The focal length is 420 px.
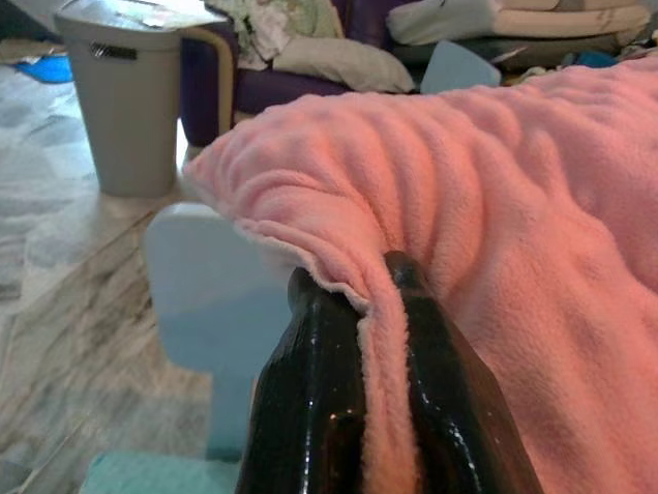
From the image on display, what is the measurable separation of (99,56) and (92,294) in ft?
2.148

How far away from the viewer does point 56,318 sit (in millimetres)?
1039

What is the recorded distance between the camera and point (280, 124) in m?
0.138

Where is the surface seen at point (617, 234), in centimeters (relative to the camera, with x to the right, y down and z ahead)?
(7.3, -0.3, 10.6)

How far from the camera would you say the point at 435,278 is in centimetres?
9.7

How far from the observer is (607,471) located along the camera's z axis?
0.067m

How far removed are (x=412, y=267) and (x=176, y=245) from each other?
34.0cm

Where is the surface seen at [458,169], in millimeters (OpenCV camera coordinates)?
(34, -21, 111)

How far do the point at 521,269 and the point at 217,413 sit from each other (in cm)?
48.9

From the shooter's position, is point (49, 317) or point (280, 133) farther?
point (49, 317)

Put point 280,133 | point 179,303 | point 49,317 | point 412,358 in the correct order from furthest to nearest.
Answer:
point 49,317 > point 179,303 > point 280,133 > point 412,358

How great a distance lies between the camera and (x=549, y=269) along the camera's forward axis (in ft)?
0.296

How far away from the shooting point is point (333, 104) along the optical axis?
146 mm

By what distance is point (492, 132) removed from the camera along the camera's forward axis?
0.131m

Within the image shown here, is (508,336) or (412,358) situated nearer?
(412,358)

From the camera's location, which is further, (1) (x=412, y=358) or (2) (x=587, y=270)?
(2) (x=587, y=270)

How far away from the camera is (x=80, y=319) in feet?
3.440

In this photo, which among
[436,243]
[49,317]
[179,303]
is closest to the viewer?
[436,243]

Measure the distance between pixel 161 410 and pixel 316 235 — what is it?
0.969m

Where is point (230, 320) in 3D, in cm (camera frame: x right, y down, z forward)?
(-9.8, 7.4, 42.2)

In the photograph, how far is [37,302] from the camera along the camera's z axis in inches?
41.85

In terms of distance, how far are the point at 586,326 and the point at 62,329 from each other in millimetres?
1180

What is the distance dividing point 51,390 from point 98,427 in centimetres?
14.3
